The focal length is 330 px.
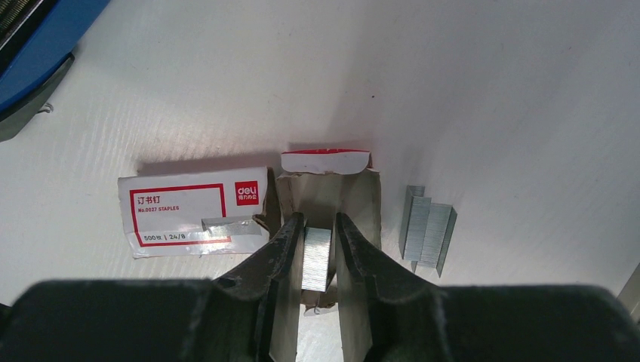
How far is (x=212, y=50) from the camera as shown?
5.11 inches

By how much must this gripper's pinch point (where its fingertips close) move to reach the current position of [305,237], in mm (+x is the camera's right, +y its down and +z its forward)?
(-6, 8, -6)

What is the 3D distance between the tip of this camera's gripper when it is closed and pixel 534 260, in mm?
103

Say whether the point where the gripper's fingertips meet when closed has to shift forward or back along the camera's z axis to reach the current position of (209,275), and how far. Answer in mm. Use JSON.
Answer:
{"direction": "forward", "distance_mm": 21}

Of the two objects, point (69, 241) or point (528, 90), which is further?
point (69, 241)

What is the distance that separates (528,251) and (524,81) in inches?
3.05

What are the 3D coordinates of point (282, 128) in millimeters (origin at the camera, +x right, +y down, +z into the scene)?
(-17, -23, 139)

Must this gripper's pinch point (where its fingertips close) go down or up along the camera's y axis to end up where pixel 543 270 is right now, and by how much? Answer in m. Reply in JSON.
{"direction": "down", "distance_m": 0.025}

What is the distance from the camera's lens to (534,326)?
0.031 m

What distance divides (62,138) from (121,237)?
2.16 inches

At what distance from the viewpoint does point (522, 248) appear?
0.490 ft

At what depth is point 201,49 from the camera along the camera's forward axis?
13.0cm

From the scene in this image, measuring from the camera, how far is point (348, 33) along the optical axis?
0.123 m

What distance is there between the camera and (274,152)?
0.469 ft

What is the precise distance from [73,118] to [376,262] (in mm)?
148

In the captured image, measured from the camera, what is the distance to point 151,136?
14.5 cm

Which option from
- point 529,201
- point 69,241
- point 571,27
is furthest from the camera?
point 69,241

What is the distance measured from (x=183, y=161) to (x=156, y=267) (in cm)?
6.4

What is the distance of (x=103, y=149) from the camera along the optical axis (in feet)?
0.490

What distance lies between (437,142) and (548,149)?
45mm

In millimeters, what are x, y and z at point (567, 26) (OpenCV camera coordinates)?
(89, -56, 116)

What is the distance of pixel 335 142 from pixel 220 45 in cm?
6.0

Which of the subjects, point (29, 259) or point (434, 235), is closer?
point (434, 235)

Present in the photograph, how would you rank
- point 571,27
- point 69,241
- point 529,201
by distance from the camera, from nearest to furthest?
point 571,27 < point 529,201 < point 69,241

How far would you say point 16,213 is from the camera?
16.7 cm

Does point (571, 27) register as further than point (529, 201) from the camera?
No

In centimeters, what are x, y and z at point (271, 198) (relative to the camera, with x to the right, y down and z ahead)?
(-2.2, 0.7, 13.7)
